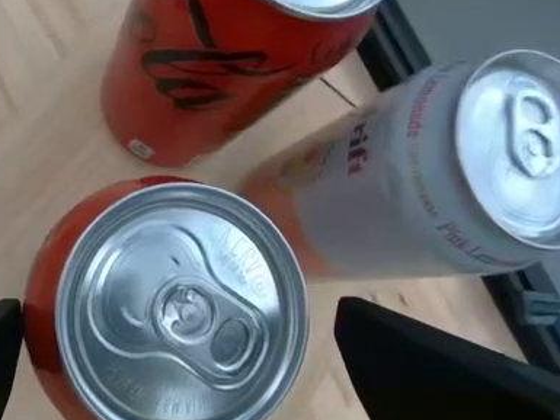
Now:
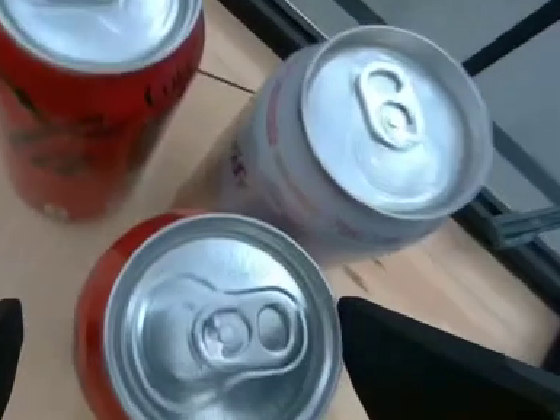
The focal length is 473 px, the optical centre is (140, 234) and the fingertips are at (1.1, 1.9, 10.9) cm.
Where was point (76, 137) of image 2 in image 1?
[227, 69]
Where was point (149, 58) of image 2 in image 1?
[333, 14]
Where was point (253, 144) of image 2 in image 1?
[387, 131]
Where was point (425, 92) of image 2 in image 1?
out of view
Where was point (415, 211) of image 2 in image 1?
[528, 238]
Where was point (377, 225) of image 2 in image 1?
[488, 241]
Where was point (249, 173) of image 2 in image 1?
[371, 159]
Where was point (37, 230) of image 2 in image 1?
[111, 163]
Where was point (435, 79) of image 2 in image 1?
out of view
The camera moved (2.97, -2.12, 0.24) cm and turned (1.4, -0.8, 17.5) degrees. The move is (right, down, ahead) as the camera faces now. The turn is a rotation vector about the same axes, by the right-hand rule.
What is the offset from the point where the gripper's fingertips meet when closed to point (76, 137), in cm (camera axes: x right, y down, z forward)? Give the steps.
Same point in image 1: (227, 69)
Lens distortion: small
Corrected for the turn = (227, 69) rotated by (-1.4, 0.8, -17.5) degrees = (181, 62)
Parallax in x = 181 - 76 = 105 px
Pixels from centre = 181 - 140 = 41 px
Depth = (focal length × move right - pixels from centre × move ahead) / parallax = (473 × 2.97 - 41 × 0.24) / 105 = (1404.81 - 9.84) / 105 = 1394.97 / 105 = 13.3 cm
Right of the camera = (x - centre x) × depth / focal length = (76 - 140) × 13.3 / 473 = -1.8 cm
Down from the camera = (y - centre y) × depth / focal length = (137 - 234) × 13.3 / 473 = -2.7 cm
From the fingertips = (right, down, depth) - fingertips = (-1.8, -2.7, 13.3) - (1.1, 1.9, 10.9) = (-2.9, -4.6, 2.4) cm
If I closed now, would that point be between the fingertips? no
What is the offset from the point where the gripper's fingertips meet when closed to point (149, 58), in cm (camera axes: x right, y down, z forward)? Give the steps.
Same point in image 1: (333, 14)
Lens distortion: small
Corrected for the turn = (333, 14) rotated by (-1.4, 0.8, -17.5) degrees = (265, -21)
Parallax in x = 265 - 149 = 116 px
Pixels from centre = 265 - 140 = 125 px
Depth = (focal length × move right - pixels from centre × move ahead) / parallax = (473 × 2.97 - 125 × 0.24) / 116 = (1404.81 - 30) / 116 = 1374.81 / 116 = 11.9 cm
Right of the camera = (x - centre x) × depth / focal length = (149 - 140) × 11.9 / 473 = 0.2 cm
Down from the camera = (y - centre y) × depth / focal length = (58 - 234) × 11.9 / 473 = -4.4 cm
From the fingertips = (right, down, depth) - fingertips = (0.2, -4.4, 11.9) - (1.1, 1.9, 10.9) = (-0.9, -6.3, 1.0) cm
If I closed now, would that point be between the fingertips? no
